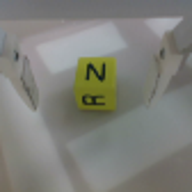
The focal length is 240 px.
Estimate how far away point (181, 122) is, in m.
0.218
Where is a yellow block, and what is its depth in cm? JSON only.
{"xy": [95, 85], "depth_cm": 19.1}
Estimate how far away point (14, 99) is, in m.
0.233
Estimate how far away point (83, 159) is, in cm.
19.7
